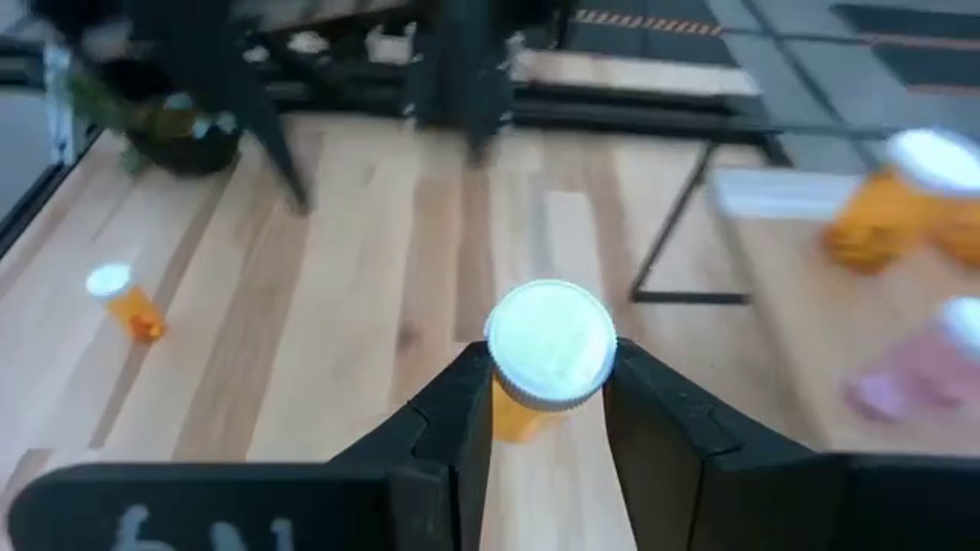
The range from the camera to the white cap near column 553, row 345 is ten centimetres.
